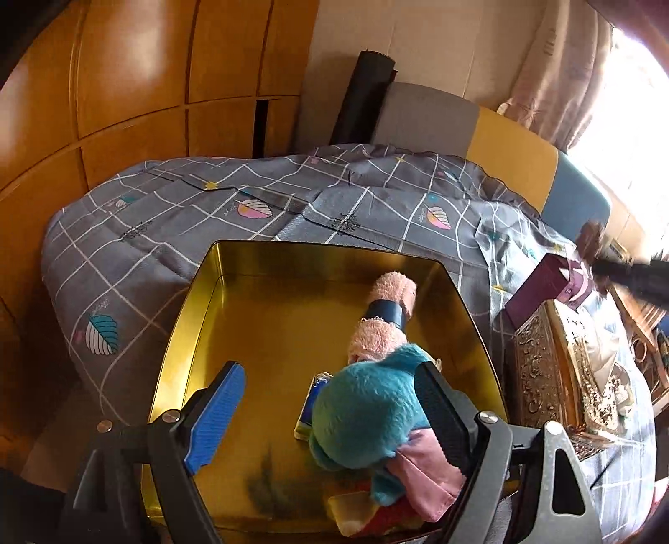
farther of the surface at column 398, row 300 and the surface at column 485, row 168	The surface at column 485, row 168
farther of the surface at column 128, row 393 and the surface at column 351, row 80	The surface at column 351, row 80
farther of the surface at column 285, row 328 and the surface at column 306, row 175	The surface at column 306, row 175
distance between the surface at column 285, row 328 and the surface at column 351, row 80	117.6 cm
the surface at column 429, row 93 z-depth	73.7 cm
